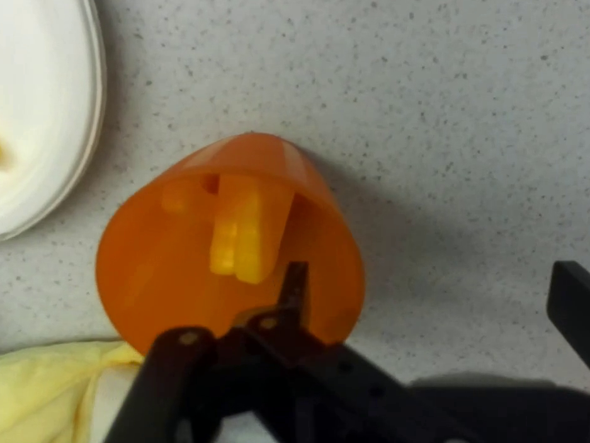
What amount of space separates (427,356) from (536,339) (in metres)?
0.063

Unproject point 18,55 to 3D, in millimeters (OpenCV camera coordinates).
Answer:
(-103, -62, 184)

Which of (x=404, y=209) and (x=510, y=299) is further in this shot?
(x=510, y=299)

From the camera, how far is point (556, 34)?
0.178m

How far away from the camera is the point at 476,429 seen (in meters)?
0.080

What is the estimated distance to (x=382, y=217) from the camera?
8.58 inches

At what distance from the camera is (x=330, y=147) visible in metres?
0.203

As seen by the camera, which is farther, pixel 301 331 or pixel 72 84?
pixel 72 84

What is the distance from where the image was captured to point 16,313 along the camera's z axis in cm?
24.4

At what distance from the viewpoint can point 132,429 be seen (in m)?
0.086

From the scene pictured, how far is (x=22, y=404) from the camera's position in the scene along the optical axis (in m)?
0.217

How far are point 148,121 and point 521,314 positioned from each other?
0.213 m

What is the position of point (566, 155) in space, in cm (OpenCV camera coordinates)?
(12.4, -3.0, 20.1)

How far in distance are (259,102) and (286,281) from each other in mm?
86

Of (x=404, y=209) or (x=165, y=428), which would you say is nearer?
(x=165, y=428)

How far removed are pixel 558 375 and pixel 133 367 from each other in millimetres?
241

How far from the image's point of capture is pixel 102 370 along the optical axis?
22.4 cm

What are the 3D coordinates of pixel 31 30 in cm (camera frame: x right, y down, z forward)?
(-9.6, -7.0, 17.9)

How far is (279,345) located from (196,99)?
0.402 ft

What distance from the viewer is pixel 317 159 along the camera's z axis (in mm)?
205

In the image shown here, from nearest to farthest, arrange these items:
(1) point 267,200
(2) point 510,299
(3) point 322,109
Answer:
(1) point 267,200
(3) point 322,109
(2) point 510,299

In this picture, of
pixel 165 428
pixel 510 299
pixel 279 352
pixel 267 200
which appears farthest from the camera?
pixel 510 299

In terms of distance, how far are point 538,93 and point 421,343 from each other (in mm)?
144
